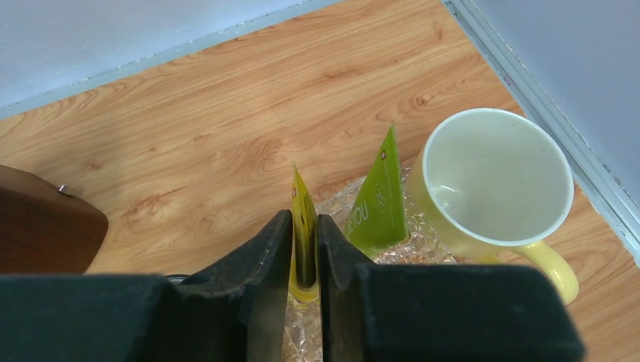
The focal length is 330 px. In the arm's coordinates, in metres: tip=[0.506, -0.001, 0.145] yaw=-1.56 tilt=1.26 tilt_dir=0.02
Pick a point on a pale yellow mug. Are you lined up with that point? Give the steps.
Pale yellow mug: pixel (490, 181)
Spot straight below the gripper: (317, 257)
Error right in the picture ≈ 0.126 m
Error up in the picture ≈ 0.044 m
Picture right, in the arm's axes = (cos(yaw), sin(yaw)) = (cos(-1.56), sin(-1.56)) = (0.011, -1.000)
Picture up, in the arm's axes = (-sin(yaw), cos(yaw)) = (1.000, 0.011)
Move = error right · picture right + error up · picture up = 0.126 · (0.011, -1.000) + 0.044 · (1.000, 0.011) = (0.045, -0.126) m
New position = tip + move = (0.506, -0.001) + (0.045, -0.126) = (0.551, -0.127) m
Distance to move = √(0.045² + (-0.126)²) = 0.134 m
Lined up (within 0.02 m)? 0.134 ≥ 0.02, so no
